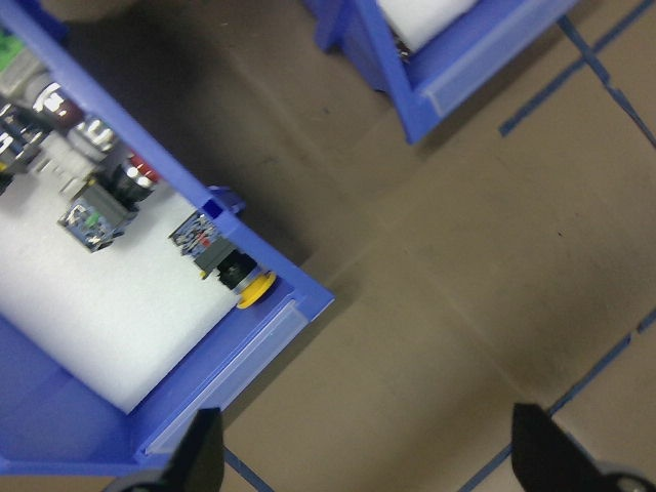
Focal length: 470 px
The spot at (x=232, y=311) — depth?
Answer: It's 15.3 in away.
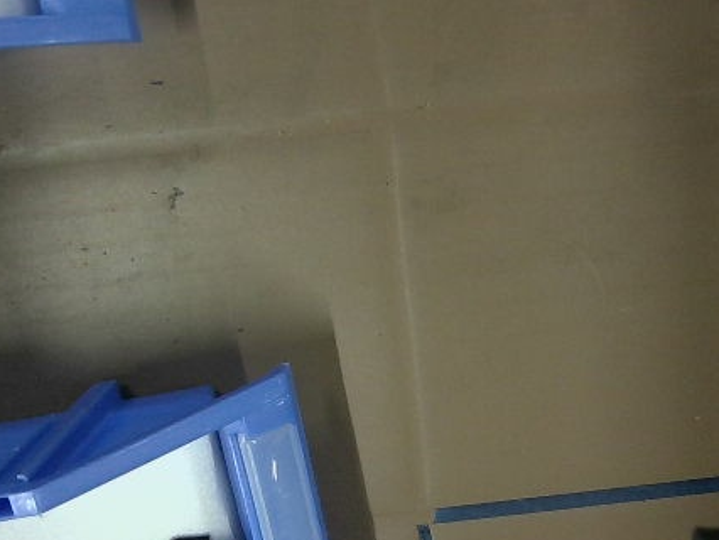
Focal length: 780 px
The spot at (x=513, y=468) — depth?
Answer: It's 17.8 in away.
